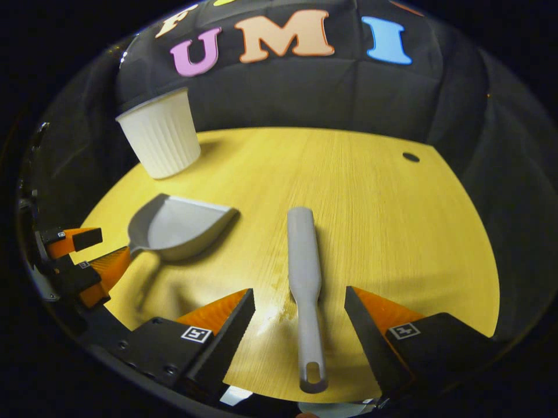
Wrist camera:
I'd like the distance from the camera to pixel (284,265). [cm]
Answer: 21.9 cm
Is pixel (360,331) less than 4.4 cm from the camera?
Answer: No
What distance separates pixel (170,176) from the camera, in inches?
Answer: 15.9 in
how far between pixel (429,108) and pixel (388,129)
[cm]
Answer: 17.7 cm
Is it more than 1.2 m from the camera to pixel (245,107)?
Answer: No
